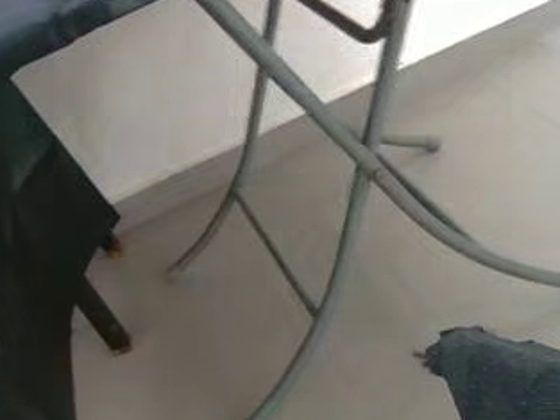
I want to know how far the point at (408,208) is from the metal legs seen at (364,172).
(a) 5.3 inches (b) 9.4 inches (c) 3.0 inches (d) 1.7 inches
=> c
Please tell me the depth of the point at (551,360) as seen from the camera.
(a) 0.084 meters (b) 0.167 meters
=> a
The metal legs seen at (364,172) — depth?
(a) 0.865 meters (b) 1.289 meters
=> a
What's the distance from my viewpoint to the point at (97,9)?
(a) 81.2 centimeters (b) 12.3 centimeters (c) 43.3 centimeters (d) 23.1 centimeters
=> c
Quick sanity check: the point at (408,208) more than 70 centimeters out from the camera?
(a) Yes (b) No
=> a
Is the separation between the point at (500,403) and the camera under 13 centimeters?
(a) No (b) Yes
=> b
